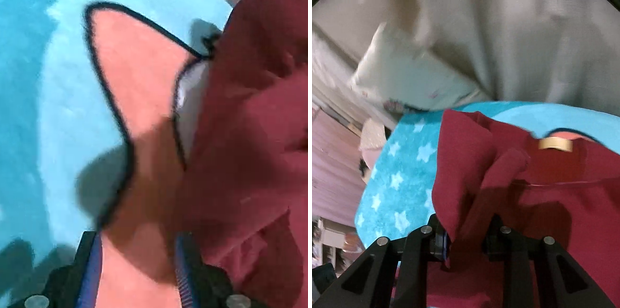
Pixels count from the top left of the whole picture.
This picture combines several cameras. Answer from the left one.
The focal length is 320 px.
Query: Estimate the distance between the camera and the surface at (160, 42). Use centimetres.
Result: 29.7 centimeters.
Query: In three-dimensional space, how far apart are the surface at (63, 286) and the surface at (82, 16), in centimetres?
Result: 22.0 centimeters.
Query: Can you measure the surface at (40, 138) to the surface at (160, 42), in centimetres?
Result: 16.2 centimeters.
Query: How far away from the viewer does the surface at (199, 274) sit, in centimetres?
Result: 9.3 centimeters.
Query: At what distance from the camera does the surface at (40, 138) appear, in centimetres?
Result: 19.1 centimeters.
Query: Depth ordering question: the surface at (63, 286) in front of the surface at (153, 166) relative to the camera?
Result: Yes.
